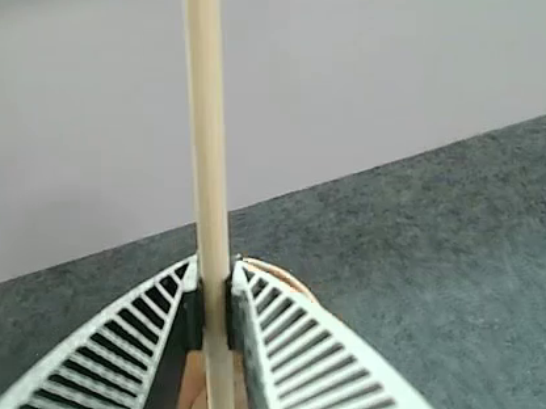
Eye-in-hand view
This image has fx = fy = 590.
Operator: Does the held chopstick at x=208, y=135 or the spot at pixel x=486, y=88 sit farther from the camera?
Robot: spot at pixel x=486, y=88
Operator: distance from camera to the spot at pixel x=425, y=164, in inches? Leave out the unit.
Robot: 19.4
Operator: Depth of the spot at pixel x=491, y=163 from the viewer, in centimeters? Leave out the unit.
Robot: 48.9
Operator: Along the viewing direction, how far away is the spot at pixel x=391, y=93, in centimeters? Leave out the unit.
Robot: 43.5
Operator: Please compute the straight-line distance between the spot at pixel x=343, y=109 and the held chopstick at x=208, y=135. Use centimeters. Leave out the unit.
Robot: 32.9
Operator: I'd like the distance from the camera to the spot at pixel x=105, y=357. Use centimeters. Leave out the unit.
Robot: 9.8
